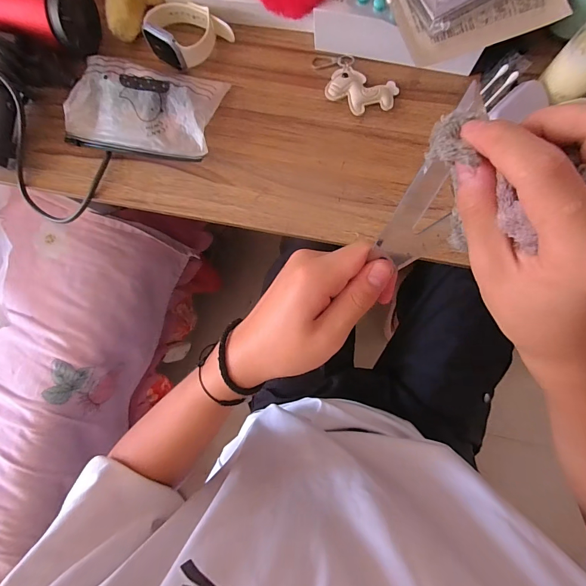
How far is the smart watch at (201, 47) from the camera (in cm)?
36.2
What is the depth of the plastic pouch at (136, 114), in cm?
36.8
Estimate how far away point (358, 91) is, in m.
0.351
